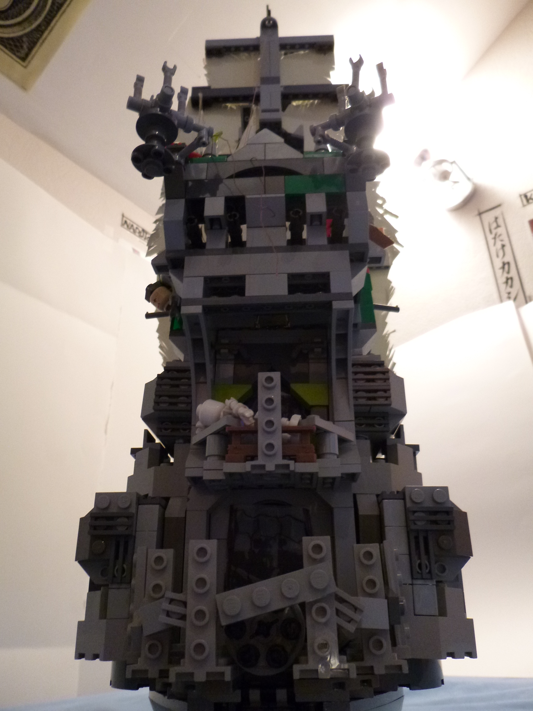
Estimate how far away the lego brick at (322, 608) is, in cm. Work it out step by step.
Edges: (317, 536), (324, 676)
True size ≈ 3.9 cm
Size in pixels = √((324 - 317)² + (676 - 536)²) = 140 px
Focal length ≈ 510 px
Distance from the camera = focal length · true size / size in pixels = 510 · 3.9 / 140 = 14.2 cm
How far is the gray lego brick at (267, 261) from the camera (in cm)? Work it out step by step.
Edges: (184, 266), (349, 260)
True size ≈ 6.5 cm
Size in pixels = √((349 - 184)² + (266 - 260)²) = 165 px
Distance from the camera = focal length · true size / size in pixels = 510 · 6.5 / 165 = 20.1 cm
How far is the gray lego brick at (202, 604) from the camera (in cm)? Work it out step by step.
Edges: (201, 539), (200, 669)
True size ≈ 3.7 cm
Size in pixels = √((201 - 200)² + (669 - 539)²) = 130 px
Distance from the camera = focal length · true size / size in pixels = 510 · 3.7 / 130 = 14.5 cm
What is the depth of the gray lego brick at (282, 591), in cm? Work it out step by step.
Edges: (218, 611), (333, 577)
True size ≈ 3.3 cm
Size in pixels = √((333 - 218)² + (611 - 577)²) = 120 px
Distance from the camera = focal length · true size / size in pixels = 510 · 3.3 / 120 = 14.0 cm
